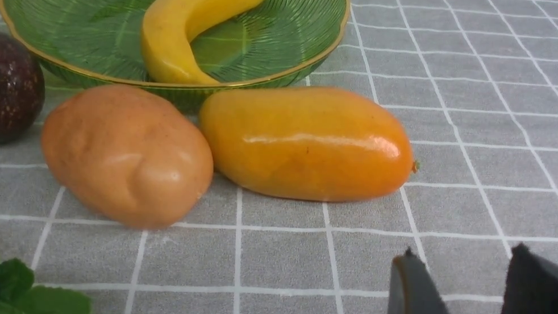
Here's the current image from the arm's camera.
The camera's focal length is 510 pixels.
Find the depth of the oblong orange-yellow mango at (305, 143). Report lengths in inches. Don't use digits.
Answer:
ten inches
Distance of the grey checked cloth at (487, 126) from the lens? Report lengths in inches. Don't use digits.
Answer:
fourteen inches
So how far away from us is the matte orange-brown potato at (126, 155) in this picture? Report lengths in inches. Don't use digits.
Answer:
nine inches
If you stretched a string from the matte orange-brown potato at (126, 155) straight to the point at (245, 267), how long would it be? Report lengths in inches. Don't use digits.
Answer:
three inches
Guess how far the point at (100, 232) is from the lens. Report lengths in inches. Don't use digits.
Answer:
ten inches
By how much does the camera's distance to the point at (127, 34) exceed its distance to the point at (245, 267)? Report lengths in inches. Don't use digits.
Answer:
six inches
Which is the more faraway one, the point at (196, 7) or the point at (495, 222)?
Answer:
the point at (196, 7)
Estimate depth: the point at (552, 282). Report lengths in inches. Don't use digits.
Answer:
four inches
